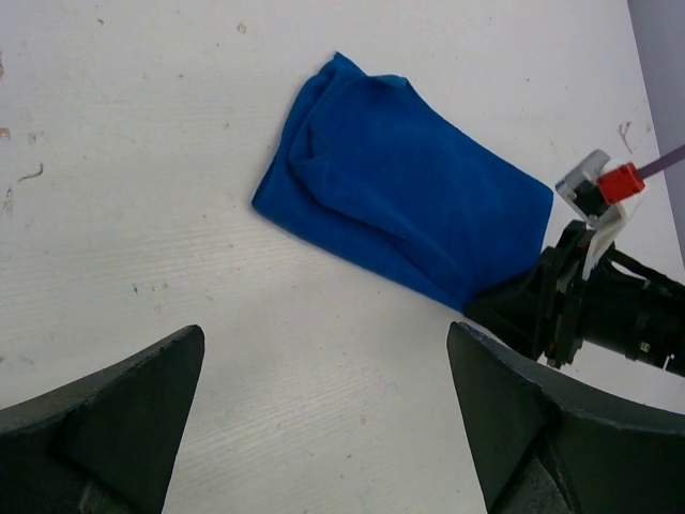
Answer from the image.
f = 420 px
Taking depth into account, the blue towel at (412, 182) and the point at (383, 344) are 149mm apart.
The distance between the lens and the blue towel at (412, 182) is 385mm.
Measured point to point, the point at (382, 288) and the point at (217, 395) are 158mm apart.
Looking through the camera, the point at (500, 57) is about 476mm away.
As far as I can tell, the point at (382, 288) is 363mm from the camera.
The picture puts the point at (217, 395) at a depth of 288mm.
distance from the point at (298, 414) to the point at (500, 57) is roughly 441mm
